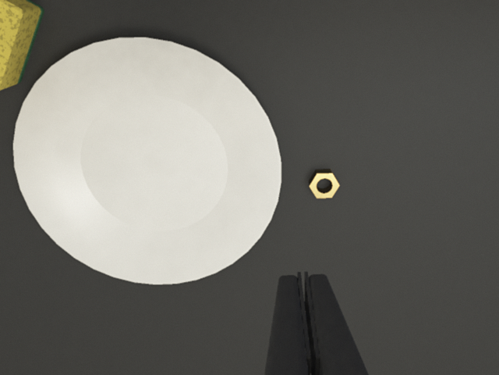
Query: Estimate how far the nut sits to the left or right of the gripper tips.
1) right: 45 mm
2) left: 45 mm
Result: 1
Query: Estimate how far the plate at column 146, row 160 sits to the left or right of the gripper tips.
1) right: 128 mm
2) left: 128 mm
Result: 2
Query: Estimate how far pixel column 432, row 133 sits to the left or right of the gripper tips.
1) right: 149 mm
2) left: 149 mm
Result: 1
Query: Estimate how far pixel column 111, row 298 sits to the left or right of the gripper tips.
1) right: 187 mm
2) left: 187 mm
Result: 2
